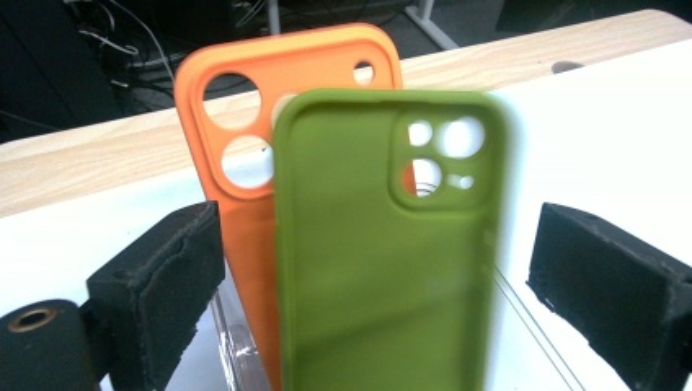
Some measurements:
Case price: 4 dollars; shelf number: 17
<question>Tell me if the point at (470, 181) is nearer to the camera than 270 mm.</question>
<answer>Yes.</answer>
<question>Tell me the distance from the camera to the point at (340, 193). Answer in a sentence.</question>
<answer>By my estimate, the point at (340, 193) is 111 mm from the camera.</answer>
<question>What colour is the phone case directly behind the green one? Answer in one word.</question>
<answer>Orange</answer>
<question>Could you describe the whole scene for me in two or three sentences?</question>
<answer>Two phone cases, a green one in front and an orange one behind it, stand over a white surface with a light wood edge. Dark gripper fingers reach in from the left and right. Cables and dark shapes can be seen in the background beyond the table.</answer>
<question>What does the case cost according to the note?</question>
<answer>The case costs 4 dollars.</answer>
<question>Let me know the depth of the point at (402, 302). Use a full sentence.</question>
<answer>The camera's distance to the point at (402, 302) comes out to 123 mm.</answer>
<question>What is the depth value of the olive-green soft phone case seen at (382, 251)? Answer in a sentence.</question>
<answer>Along the camera's viewing axis, the olive-green soft phone case seen at (382, 251) is 118 mm out.</answer>
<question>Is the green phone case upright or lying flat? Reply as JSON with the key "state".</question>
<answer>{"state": "upright"}</answer>
